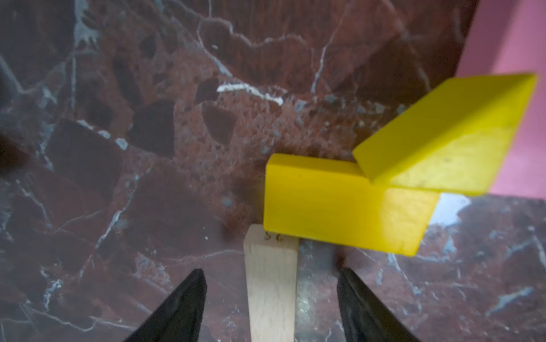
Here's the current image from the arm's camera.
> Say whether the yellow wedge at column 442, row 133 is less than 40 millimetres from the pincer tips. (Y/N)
N
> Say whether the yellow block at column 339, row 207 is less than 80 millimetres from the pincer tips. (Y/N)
Y
